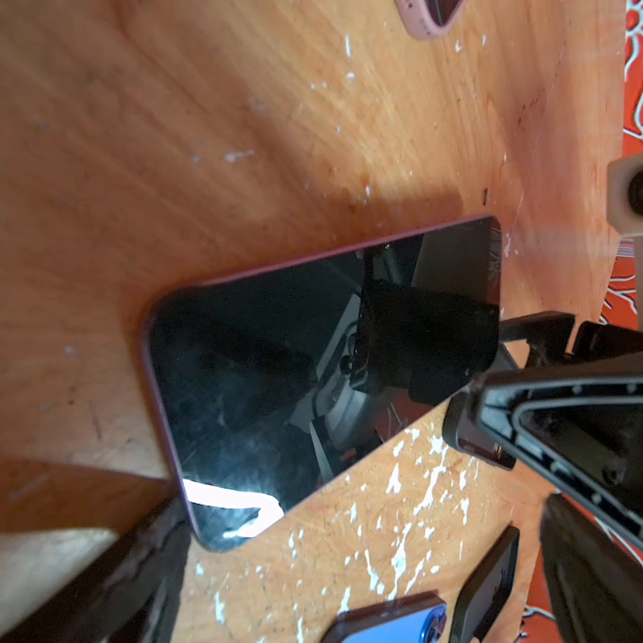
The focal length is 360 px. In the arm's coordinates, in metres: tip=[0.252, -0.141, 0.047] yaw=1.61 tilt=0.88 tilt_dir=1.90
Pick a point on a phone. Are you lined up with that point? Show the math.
Phone: at (410, 619)
Going straight down, the gripper lands at: (286, 471)
Error right in the picture ≈ 0.086 m
Error up in the picture ≈ -0.145 m
Picture right, in the arm's axes = (cos(yaw), sin(yaw)) = (cos(1.61), sin(1.61)) = (-0.039, 0.999)
Picture up, in the arm's axes = (-sin(yaw), cos(yaw)) = (-0.999, -0.039)
Move = error right × picture right + error up × picture up = 0.086 × (-0.039, 0.999) + (-0.145) × (-0.999, -0.039) = (0.142, 0.092) m
New position = tip + move = (0.252, -0.141) + (0.142, 0.092) = (0.394, -0.049) m
Length of the move = √(0.142² + 0.092²) = 0.169 m
Lined up (within 0.02 m)? 0.169 ≥ 0.02, so no
